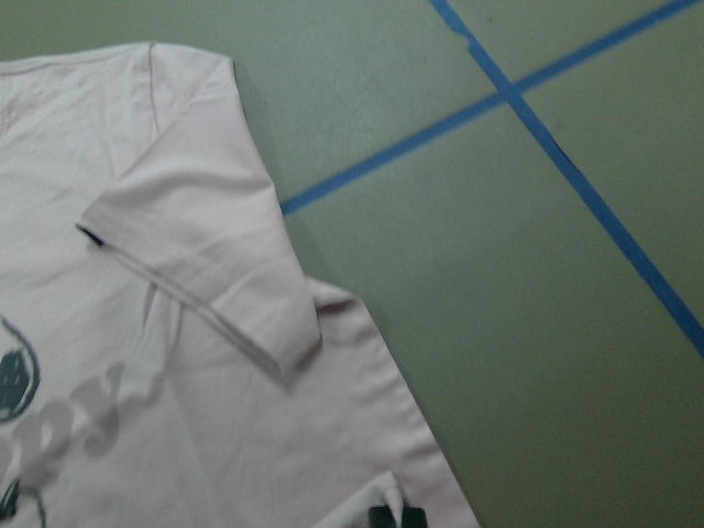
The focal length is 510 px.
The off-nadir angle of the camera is 21°.
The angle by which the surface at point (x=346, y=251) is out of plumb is 90°.
